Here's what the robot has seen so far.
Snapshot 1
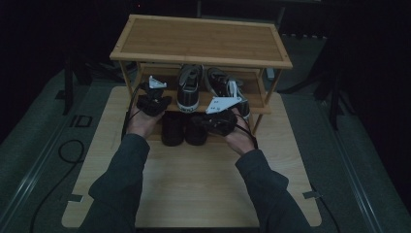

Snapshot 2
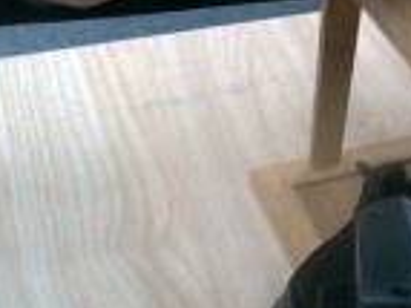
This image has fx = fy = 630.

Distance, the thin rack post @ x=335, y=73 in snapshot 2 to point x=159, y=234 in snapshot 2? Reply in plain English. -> The segment joining the thin rack post @ x=335, y=73 in snapshot 2 and point x=159, y=234 in snapshot 2 has a length of 5.3 in.
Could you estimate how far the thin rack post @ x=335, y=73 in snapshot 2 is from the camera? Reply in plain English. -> The camera sees the thin rack post @ x=335, y=73 in snapshot 2 at a depth of 13.1 in.
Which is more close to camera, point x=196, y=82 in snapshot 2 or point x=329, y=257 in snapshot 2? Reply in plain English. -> Of point x=196, y=82 in snapshot 2 and point x=329, y=257 in snapshot 2, the shallower in depth is point x=329, y=257 in snapshot 2.
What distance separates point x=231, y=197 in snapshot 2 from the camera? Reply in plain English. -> The camera's distance to point x=231, y=197 in snapshot 2 comes out to 15.1 in.
